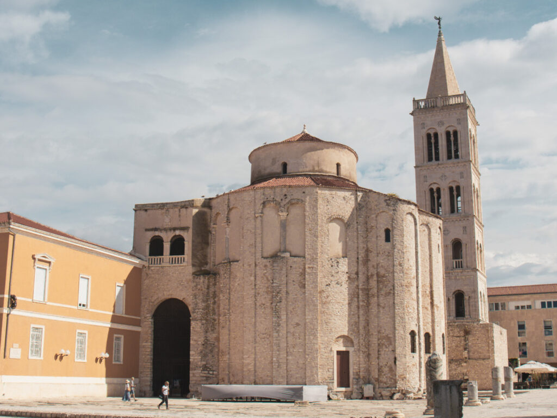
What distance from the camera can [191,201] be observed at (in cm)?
4025

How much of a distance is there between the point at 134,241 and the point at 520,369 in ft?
91.0

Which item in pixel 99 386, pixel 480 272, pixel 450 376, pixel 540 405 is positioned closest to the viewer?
pixel 540 405

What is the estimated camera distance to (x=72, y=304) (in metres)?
33.2

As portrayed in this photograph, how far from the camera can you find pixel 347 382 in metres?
35.2

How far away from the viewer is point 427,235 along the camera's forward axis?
40.7 meters

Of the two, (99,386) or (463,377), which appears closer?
(99,386)

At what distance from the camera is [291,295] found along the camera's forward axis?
117 feet

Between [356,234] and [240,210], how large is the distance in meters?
6.70

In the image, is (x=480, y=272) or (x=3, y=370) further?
(x=480, y=272)

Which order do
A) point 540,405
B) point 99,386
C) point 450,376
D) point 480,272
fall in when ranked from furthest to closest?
1. point 480,272
2. point 450,376
3. point 99,386
4. point 540,405

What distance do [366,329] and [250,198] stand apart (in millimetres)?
9601

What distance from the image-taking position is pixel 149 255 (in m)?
40.5

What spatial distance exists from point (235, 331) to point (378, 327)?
25.3 feet

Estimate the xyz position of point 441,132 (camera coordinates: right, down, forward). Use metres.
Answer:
(14.93, -6.98, 61.28)

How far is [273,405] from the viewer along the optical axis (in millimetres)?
30094

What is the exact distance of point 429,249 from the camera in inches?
1594

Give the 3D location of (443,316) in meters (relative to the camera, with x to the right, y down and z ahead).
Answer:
(9.97, 6.51, 40.66)

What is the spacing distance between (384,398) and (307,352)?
187 inches

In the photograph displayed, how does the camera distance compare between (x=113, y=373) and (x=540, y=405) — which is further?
(x=113, y=373)

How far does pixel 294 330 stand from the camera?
35094mm

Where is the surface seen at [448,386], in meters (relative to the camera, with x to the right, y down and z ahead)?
(4.31, 4.49, 17.03)

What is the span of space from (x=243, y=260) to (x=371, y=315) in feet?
24.9
